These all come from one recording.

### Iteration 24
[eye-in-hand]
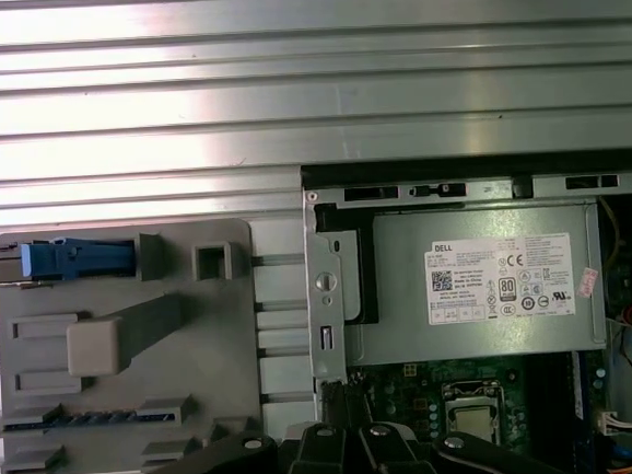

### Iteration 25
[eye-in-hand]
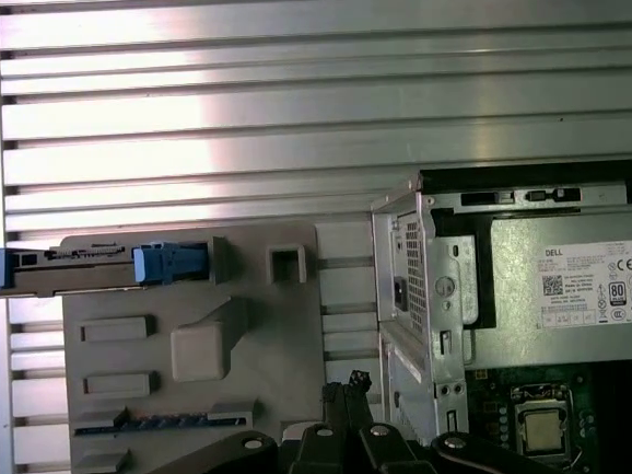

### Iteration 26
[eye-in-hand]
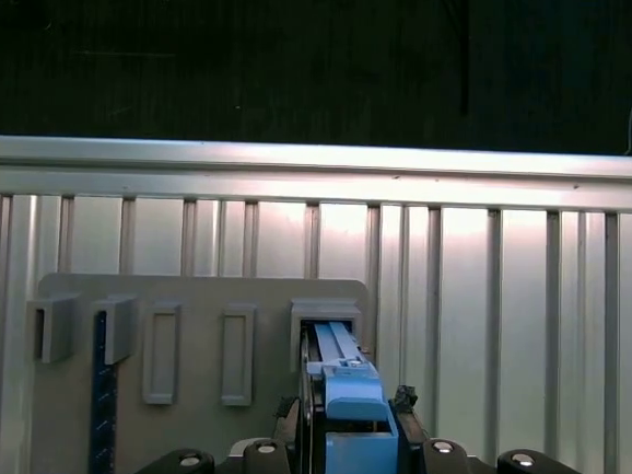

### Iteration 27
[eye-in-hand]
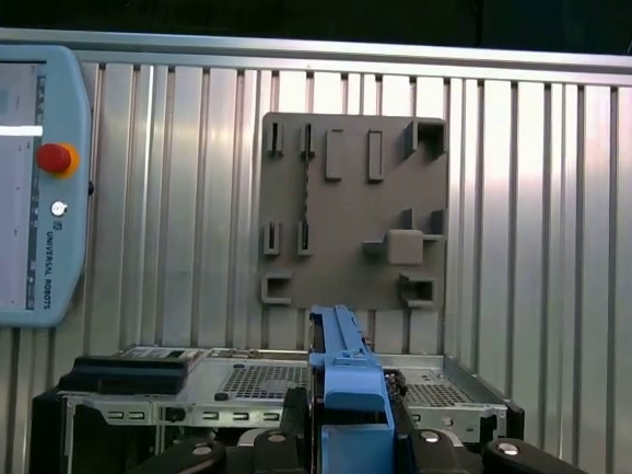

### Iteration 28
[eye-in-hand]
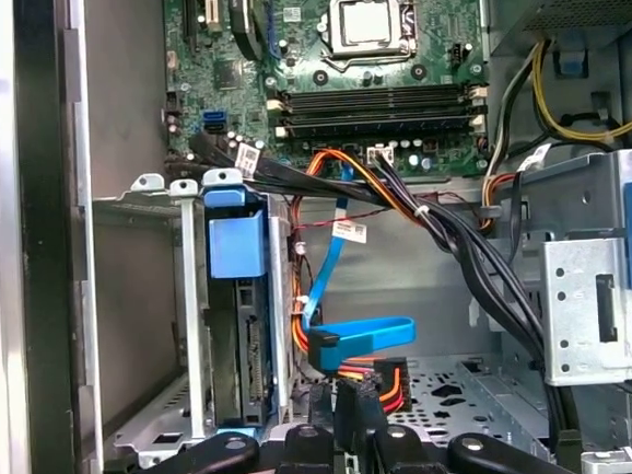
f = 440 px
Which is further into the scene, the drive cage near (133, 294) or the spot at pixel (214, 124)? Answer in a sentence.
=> Comparing how far the drive cage near (133, 294) and the spot at pixel (214, 124) are from the camera, the farther is the spot at pixel (214, 124).
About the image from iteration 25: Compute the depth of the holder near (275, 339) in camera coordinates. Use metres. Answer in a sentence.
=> In camera coordinates, the holder near (275, 339) has a depth of 0.368 m.
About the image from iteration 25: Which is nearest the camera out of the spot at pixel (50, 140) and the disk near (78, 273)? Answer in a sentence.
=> In the depth comparison of the spot at pixel (50, 140) and the disk near (78, 273), the closer one is the disk near (78, 273).
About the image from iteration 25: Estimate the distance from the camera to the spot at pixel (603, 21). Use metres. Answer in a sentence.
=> Measured from the camera, the spot at pixel (603, 21) is 0.383 m away.
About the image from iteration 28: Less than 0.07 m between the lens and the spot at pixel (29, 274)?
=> no
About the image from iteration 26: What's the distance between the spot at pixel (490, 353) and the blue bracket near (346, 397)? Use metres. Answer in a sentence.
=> A straight line from the spot at pixel (490, 353) to the blue bracket near (346, 397) would be 0.183 m long.
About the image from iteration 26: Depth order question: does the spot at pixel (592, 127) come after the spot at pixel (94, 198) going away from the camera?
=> yes
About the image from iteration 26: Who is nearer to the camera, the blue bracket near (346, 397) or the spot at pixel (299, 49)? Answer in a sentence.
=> Out of the blue bracket near (346, 397) and the spot at pixel (299, 49), closest to the camera is the blue bracket near (346, 397).
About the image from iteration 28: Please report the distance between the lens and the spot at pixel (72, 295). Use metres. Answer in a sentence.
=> The z-distance from the camera to the spot at pixel (72, 295) is 0.180 m.
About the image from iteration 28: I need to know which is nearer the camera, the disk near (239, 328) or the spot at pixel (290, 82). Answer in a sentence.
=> In the depth comparison of the disk near (239, 328) and the spot at pixel (290, 82), the closer one is the disk near (239, 328).
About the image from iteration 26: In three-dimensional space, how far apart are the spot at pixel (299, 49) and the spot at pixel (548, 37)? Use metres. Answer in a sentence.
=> The straight-line distance between the spot at pixel (299, 49) and the spot at pixel (548, 37) is 0.653 m.
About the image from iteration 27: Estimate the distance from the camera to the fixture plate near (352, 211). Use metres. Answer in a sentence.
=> The scene depth at the fixture plate near (352, 211) is 0.482 m.
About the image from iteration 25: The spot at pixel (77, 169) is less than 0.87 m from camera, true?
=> yes
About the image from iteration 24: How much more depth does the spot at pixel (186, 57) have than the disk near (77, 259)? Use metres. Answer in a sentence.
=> Relative to the disk near (77, 259), the spot at pixel (186, 57) is further back by 0.125 m.
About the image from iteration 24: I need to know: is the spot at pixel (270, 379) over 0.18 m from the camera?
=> yes
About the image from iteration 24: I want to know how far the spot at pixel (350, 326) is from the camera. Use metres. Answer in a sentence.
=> Looking through the camera, the spot at pixel (350, 326) is about 0.219 m away.
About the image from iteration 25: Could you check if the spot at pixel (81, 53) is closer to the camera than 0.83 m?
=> yes
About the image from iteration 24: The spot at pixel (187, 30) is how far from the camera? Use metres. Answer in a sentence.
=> In camera coordinates, the spot at pixel (187, 30) has a depth of 0.379 m.
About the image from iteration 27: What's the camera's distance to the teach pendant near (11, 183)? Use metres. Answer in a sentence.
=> Along the camera's viewing axis, the teach pendant near (11, 183) is 0.448 m out.
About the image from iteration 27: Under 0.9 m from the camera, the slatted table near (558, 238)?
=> yes
